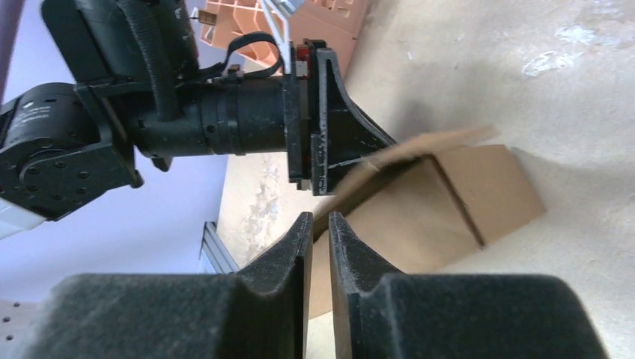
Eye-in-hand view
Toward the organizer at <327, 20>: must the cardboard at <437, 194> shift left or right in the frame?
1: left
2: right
1
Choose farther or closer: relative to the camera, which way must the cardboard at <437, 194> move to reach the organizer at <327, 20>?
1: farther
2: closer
1
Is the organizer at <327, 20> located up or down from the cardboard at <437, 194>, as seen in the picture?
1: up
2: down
1
